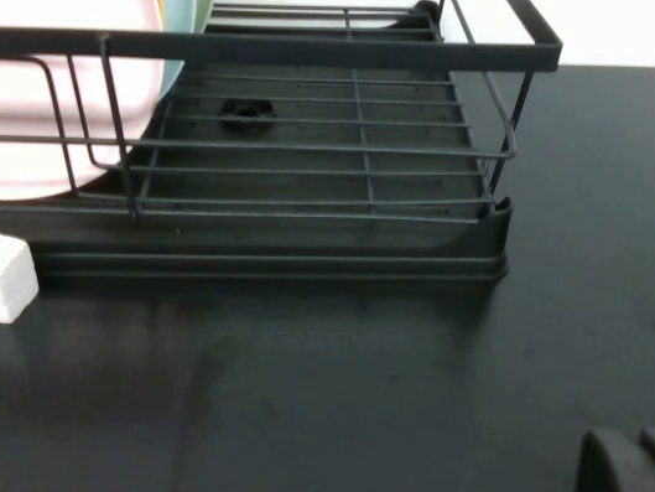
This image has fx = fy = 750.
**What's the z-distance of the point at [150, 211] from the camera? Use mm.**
It's 417 millimeters away.

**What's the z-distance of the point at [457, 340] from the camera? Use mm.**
It's 389 millimeters away.

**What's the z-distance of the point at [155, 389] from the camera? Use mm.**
It's 349 millimeters away.

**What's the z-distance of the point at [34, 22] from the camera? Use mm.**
It's 427 millimeters away.

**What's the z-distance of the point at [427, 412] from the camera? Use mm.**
It's 350 millimeters away.

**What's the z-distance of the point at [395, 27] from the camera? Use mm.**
It's 679 millimeters away.

